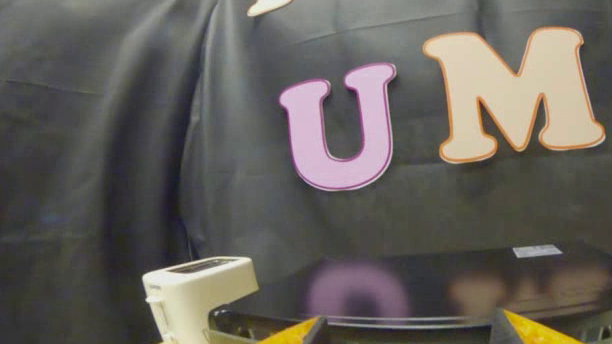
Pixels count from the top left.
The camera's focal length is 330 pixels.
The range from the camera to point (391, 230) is 681 mm.
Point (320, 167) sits 776 mm from the camera.
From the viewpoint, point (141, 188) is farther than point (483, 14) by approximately 317 mm.
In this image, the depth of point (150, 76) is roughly 975 mm.
